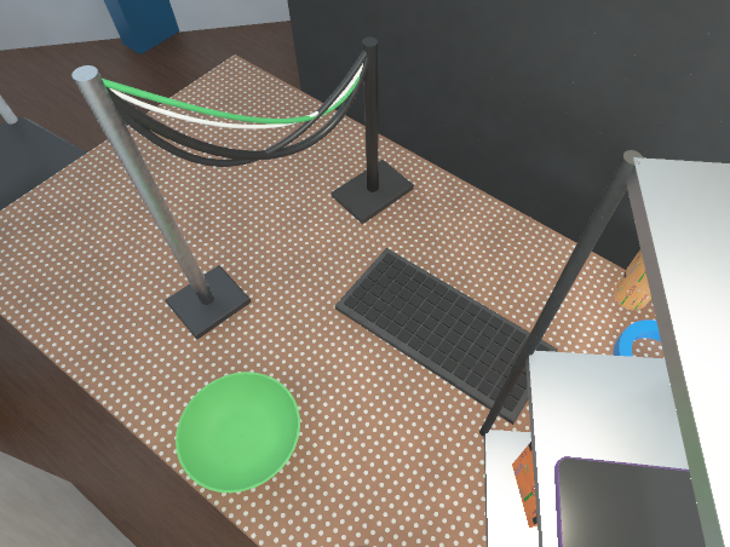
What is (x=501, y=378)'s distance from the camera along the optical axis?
2.374ft

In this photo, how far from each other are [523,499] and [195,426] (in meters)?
0.418

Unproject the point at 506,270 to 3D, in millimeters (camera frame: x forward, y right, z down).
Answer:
(839, 225, -4)

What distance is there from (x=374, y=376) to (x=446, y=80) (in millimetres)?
616

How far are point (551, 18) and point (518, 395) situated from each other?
57.4 centimetres

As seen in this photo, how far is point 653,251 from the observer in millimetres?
251

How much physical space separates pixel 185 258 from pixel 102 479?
1074 millimetres

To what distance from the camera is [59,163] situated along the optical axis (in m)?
1.484

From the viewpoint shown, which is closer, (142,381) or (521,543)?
(521,543)

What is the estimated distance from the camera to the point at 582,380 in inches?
18.43

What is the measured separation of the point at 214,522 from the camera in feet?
4.650

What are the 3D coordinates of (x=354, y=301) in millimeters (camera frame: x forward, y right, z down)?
(796, -14, 42)

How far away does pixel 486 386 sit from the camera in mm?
718

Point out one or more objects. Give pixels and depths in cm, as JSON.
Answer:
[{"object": "phone", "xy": [628, 517], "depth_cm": 39.8}, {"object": "keyboard", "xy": [441, 329], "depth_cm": 76.7}, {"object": "bowl", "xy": [237, 432], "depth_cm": 70.9}]

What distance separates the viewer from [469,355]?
29.40 inches

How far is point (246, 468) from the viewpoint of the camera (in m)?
0.683
